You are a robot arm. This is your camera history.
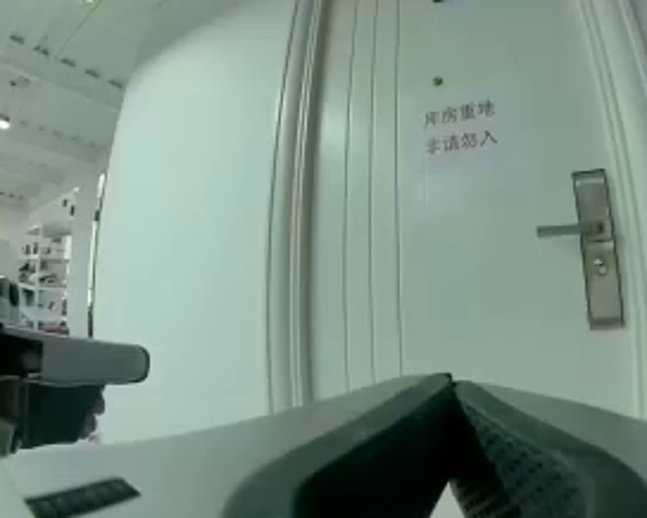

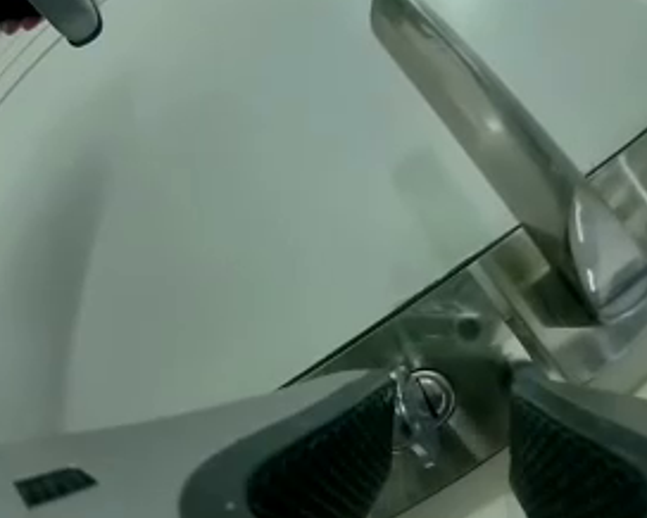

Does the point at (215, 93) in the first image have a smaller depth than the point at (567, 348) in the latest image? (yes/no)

No.

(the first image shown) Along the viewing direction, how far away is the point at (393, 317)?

Roughly 88.7 cm.

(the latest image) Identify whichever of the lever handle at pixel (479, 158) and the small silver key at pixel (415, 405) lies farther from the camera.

The small silver key.

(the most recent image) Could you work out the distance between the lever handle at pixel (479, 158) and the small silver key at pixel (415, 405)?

Roughly 9.9 cm.

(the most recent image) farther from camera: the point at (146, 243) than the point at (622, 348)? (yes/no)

Yes.

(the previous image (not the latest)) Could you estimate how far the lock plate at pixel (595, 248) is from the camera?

Roughly 59.2 cm.

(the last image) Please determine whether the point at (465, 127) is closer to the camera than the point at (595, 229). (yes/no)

No.

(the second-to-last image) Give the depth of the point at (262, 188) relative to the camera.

Roughly 115.7 cm.

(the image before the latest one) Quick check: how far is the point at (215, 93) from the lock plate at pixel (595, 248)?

Roughly 144.8 cm.

